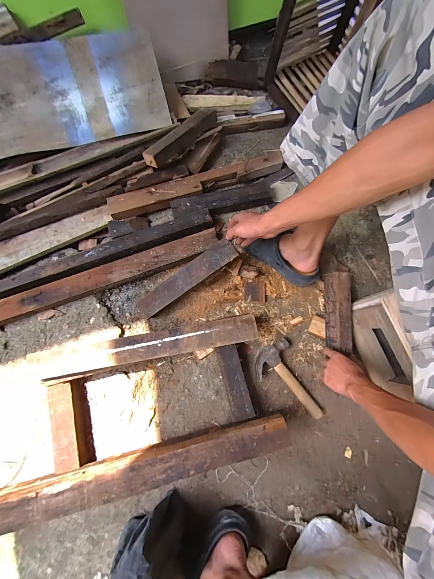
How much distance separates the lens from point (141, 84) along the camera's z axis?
2.410 ft

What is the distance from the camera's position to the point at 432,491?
0.32 m

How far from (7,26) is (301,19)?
0.85 metres

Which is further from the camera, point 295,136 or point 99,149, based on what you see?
point 99,149

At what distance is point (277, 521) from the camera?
58.3cm

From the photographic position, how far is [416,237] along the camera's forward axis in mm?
349

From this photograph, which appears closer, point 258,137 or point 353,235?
point 353,235

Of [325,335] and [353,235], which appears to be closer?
[325,335]

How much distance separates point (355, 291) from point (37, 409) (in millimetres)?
963

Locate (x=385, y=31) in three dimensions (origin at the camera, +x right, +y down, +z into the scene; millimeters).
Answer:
(198, -303, 283)

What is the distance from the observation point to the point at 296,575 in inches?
18.85

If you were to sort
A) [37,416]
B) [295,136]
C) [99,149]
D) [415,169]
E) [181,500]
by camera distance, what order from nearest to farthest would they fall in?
[415,169] → [295,136] → [181,500] → [37,416] → [99,149]

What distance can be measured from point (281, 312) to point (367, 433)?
39.7cm

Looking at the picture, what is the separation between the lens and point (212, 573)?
482 millimetres

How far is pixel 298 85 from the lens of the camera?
866 millimetres

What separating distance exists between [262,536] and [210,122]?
1.14 meters

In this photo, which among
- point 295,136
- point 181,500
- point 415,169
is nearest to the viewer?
point 415,169

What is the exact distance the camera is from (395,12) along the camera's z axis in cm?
27.3

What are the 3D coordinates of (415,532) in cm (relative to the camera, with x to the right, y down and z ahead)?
(24.9, 30.5, 30.2)

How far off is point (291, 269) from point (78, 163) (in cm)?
72.3

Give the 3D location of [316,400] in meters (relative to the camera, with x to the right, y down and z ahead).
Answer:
(0.272, 0.304, 0.661)

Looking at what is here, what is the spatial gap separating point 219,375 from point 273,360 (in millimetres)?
155

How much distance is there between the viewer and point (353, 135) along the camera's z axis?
36.2 centimetres
